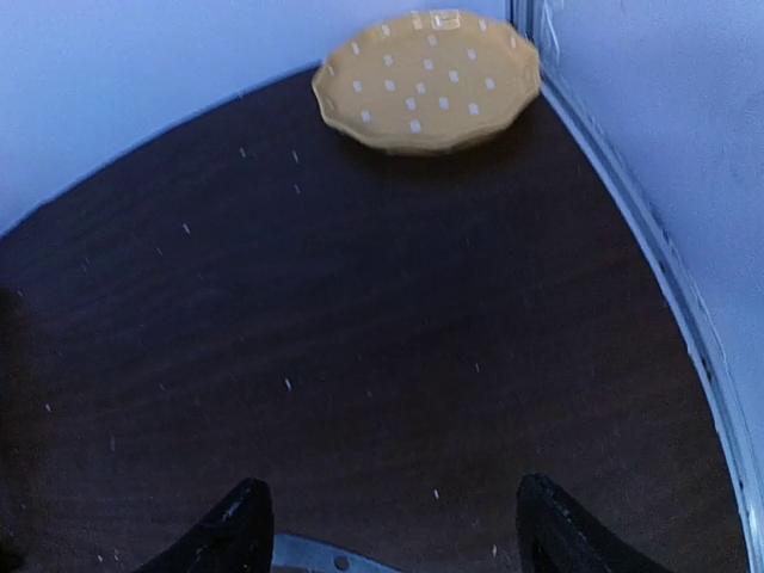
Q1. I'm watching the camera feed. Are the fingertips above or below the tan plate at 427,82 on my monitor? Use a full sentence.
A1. The fingertips appear below the tan plate at 427,82 in the camera image.

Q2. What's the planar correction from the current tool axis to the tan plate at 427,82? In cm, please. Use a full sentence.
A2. Aligning the claw with the tan plate at 427,82 in gripper coordinates takes 3.4 cm to the right and 11.9 cm up.

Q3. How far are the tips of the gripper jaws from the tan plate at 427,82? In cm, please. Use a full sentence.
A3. The gap between the jaw tips and the tan plate at 427,82 is about 32.6 cm.

